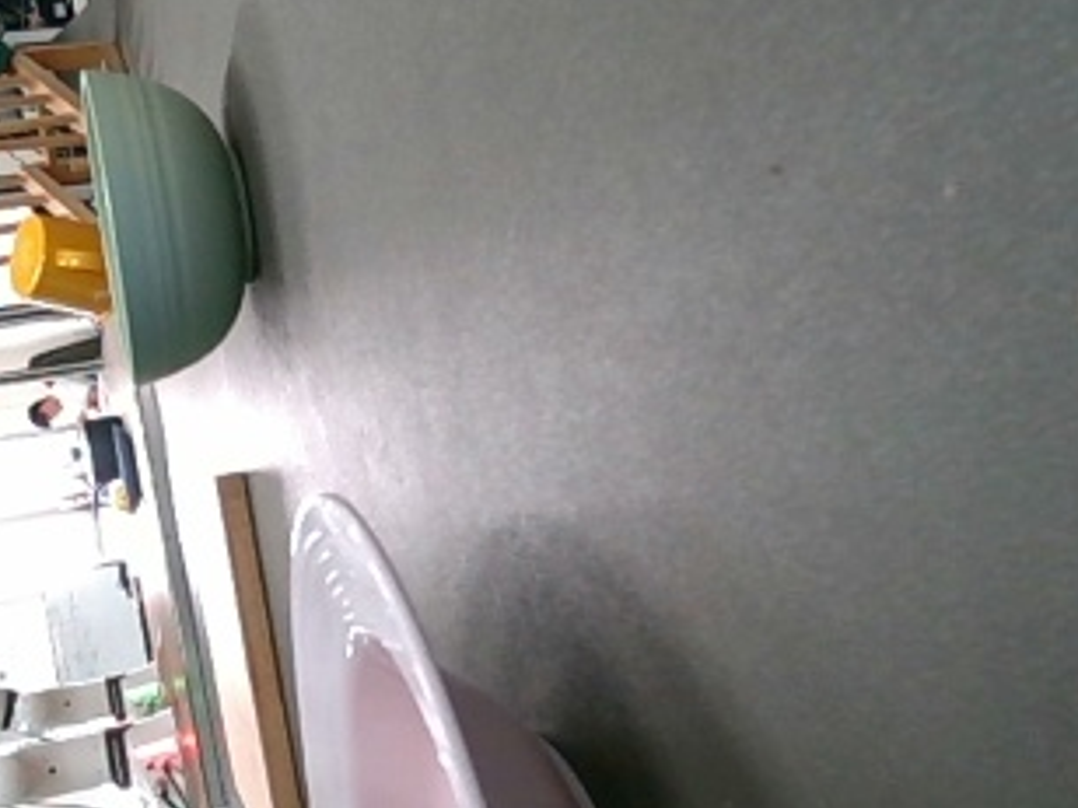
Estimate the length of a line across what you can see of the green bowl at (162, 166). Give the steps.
True span: about 11.2 cm
Edge pixels: (150, 81), (200, 357)
Apparent span = sqrt((200 - 150)^2 + (357 - 81)^2) = 280 px
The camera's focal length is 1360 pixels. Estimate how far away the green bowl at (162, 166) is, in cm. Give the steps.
Depth = focal length * true span / apparent span = 1360 * 11.2 / 280 = 54.4 cm
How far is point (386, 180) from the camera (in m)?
0.320
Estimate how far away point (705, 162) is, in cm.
16.7
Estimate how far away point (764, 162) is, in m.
0.153
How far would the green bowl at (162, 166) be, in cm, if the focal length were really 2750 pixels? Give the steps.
Depth = focal length * true span / apparent span = 2750 * 11.2 / 280 = 110.0 cm
